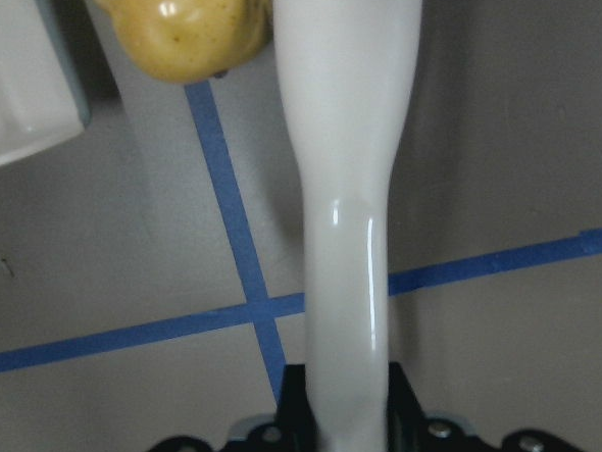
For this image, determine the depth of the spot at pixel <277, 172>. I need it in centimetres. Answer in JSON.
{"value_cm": 18.7}

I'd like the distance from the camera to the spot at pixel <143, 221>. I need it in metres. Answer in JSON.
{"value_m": 0.196}

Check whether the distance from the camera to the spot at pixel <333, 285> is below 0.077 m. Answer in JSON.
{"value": false}

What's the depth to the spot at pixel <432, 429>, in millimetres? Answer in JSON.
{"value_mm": 113}

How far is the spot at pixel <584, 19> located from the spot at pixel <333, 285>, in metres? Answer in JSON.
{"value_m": 0.134}

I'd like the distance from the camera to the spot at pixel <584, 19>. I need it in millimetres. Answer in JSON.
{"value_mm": 164}

